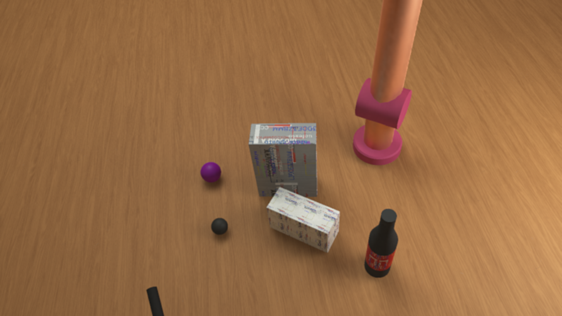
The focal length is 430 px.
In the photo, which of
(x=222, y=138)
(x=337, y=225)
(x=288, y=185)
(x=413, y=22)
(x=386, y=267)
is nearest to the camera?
(x=413, y=22)

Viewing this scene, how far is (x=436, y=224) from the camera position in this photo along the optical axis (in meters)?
1.072

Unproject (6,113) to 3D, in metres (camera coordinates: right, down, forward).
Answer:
(-0.916, -0.150, 1.444)

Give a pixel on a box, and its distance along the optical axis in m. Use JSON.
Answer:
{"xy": [284, 157], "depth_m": 1.023}

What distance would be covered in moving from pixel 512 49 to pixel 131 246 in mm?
1346

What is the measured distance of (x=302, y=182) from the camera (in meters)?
1.098

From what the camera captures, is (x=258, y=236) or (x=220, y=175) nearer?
(x=258, y=236)

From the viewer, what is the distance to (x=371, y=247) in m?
0.912

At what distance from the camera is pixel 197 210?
3.769 feet

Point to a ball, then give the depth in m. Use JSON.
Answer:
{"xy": [219, 226], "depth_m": 1.069}

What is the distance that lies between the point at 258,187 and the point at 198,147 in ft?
0.880

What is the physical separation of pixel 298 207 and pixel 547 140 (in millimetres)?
745

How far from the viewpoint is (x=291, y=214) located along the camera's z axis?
100.9 centimetres

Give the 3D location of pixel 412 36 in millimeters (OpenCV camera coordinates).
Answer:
(282, -261, 927)

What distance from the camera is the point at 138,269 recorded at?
1.056 meters

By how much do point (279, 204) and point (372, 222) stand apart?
246 mm

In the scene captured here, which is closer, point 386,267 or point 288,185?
point 386,267

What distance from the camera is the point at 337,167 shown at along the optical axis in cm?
120.2

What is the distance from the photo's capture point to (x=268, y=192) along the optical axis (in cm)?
114.3
